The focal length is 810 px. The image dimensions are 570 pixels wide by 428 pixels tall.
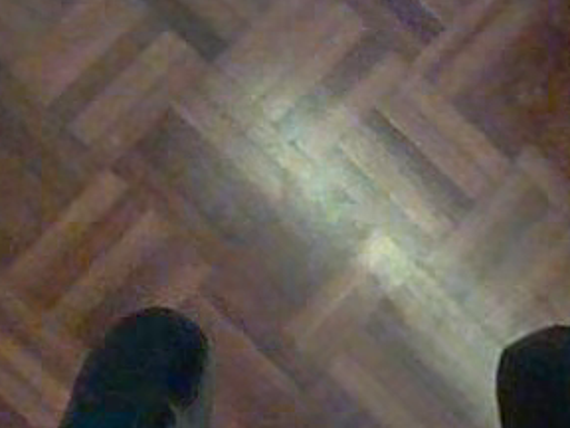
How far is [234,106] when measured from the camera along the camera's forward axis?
0.713 metres

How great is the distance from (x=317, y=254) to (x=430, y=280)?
0.099m

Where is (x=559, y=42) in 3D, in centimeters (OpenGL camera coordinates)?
(24.4, 15.1, -73.7)

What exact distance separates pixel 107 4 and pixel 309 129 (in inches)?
8.04

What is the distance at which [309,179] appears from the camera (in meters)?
0.703

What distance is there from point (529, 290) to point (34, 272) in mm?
420

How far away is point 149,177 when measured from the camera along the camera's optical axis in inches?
27.47

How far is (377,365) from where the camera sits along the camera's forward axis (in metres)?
0.672

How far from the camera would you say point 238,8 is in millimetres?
731

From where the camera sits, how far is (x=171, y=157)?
0.702 meters

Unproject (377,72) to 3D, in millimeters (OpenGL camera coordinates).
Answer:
(81, 122, -725)

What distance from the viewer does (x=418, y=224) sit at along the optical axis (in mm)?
697

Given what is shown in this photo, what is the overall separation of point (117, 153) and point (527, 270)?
365mm

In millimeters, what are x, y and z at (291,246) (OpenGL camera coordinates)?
(6, -29, -690)

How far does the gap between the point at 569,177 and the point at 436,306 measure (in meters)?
0.166

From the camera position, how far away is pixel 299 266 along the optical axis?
2.255 feet

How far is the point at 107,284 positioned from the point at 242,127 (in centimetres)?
17.6

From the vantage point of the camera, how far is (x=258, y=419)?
66.1cm
